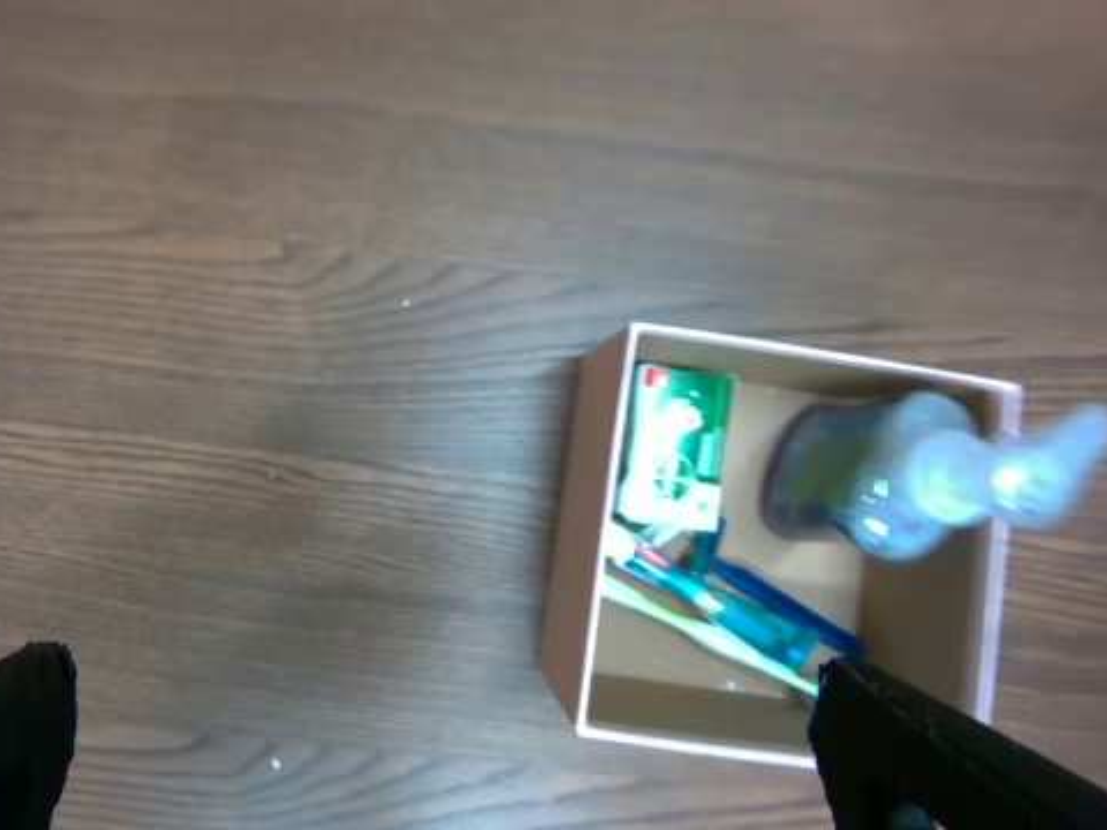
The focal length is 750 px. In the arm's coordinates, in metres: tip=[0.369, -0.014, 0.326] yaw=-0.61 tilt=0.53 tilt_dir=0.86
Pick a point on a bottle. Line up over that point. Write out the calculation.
Bottle: pixel (889, 473)
Going straight down, the gripper lands at: (414, 517)
Gap right in the picture ≈ 0.210 m
Gap up in the picture ≈ 0.028 m
Picture right, in the arm's axes = (cos(yaw), sin(yaw)) = (cos(-0.61), sin(-0.61)) = (0.820, -0.573)
Picture up, in the arm's axes = (-sin(yaw), cos(yaw)) = (0.573, 0.820)
Move = gap right × picture right + gap up × picture up = 0.210 × (0.820, -0.573) + 0.028 × (0.573, 0.820) = (0.188, -0.097) m
Target = tip + move = (0.369, -0.014) + (0.188, -0.097) = (0.557, -0.111) m
Distance to move = √(0.188² + (-0.097)²) = 0.212 m
Lined up to begin with (within 0.02 m)? 0.212 ≥ 0.02, so no
